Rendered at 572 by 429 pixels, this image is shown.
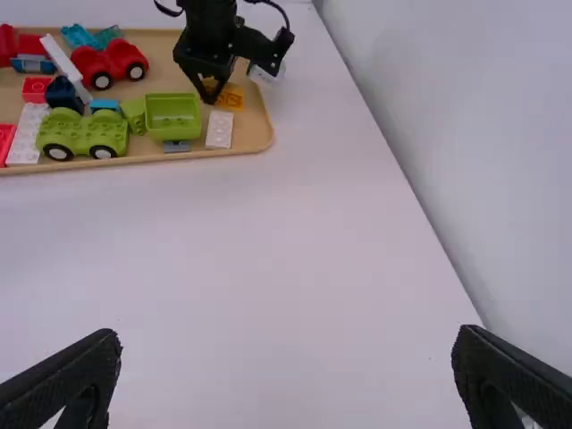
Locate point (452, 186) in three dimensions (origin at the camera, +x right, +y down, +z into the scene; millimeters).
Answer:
(219, -43, 462)

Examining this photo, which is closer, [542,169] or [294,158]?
[542,169]

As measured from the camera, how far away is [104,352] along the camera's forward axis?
88mm

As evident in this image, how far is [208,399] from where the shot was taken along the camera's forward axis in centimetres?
31.6

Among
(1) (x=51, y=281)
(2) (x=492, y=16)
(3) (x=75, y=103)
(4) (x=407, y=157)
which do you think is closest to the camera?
(1) (x=51, y=281)

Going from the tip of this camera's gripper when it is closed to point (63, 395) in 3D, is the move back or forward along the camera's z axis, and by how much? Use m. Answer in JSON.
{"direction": "back", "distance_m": 0.023}

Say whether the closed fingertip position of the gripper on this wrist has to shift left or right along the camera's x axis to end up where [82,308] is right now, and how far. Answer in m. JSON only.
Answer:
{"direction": "left", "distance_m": 0.198}

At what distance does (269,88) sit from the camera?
0.558 m

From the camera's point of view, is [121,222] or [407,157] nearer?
[121,222]

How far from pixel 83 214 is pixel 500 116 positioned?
1.556 ft

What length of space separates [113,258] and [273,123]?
28.7cm

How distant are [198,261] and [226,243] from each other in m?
0.037

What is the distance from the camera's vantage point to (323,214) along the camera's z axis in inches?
17.62

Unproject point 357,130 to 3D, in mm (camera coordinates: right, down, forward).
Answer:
(109, -136, 545)

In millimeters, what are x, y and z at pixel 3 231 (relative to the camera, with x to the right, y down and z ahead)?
(-293, 13, 358)

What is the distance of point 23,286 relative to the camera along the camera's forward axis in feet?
1.098

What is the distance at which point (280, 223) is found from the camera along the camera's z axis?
0.429 meters

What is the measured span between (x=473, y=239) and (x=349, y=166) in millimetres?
187

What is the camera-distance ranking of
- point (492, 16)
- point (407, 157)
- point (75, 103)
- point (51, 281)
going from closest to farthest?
point (51, 281)
point (492, 16)
point (75, 103)
point (407, 157)

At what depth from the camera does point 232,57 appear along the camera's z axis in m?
0.430

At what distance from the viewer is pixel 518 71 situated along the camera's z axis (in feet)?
1.178

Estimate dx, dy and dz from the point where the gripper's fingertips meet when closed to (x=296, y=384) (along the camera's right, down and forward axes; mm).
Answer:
(8, 125, 241)

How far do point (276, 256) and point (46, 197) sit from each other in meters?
0.265

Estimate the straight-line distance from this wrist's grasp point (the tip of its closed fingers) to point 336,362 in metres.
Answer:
0.286

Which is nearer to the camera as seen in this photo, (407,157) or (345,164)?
(345,164)

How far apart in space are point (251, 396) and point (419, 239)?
28.1cm

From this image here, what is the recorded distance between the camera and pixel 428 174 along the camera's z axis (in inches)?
19.78
